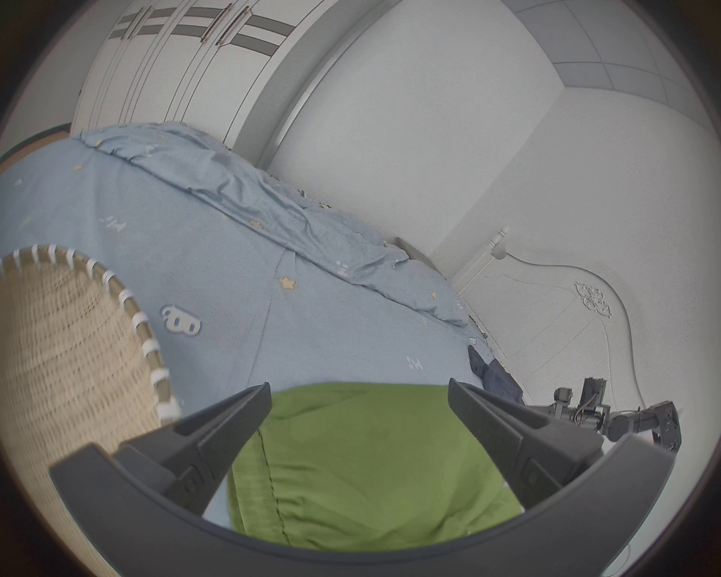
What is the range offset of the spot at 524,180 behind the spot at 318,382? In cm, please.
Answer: about 83.8 centimeters
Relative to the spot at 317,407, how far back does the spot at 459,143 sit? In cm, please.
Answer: about 100.0 centimeters
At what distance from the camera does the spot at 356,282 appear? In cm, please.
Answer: about 49.6 centimeters
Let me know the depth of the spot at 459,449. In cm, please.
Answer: about 23.9 centimeters
